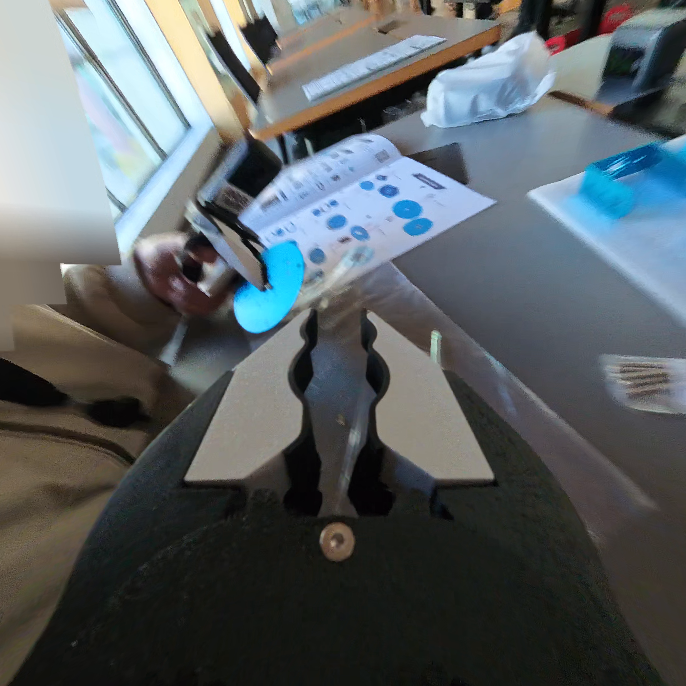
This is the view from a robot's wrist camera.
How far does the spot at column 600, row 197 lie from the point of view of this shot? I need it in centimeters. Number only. 26.7
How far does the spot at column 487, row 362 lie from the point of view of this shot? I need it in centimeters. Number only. 21.8
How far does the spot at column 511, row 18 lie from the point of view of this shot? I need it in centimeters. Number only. 268.0
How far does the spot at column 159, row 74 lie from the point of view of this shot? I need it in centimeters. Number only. 341.8
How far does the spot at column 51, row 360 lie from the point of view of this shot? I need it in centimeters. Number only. 24.6
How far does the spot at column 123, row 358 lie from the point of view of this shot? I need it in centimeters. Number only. 30.1
